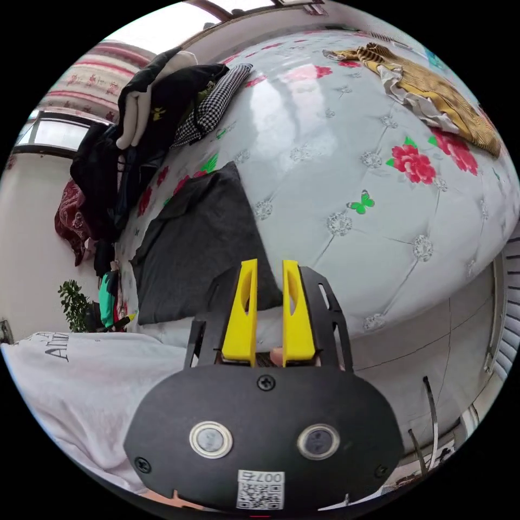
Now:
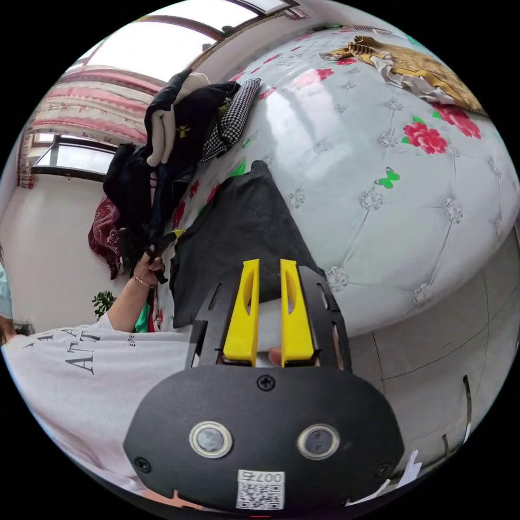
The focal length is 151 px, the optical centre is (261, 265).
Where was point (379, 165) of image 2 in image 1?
[355, 186]
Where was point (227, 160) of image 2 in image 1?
[199, 150]
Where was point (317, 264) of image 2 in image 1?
[277, 284]
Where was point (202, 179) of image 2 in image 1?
[172, 166]
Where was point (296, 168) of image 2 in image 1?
[267, 174]
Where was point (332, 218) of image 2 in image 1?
[296, 237]
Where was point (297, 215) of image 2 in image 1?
[263, 228]
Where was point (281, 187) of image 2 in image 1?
[249, 193]
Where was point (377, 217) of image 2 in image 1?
[343, 243]
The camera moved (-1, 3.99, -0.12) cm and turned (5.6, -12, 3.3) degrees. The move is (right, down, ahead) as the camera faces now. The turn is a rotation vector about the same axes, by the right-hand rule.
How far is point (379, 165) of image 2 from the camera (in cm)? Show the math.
Match in image 1: (355, 186)
Lens distortion: too large to triangulate
Estimated depth ~ 14.0 cm
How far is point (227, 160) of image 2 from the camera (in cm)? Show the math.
Match in image 1: (199, 150)
Lens distortion: too large to triangulate
Estimated depth ~ 37.8 cm
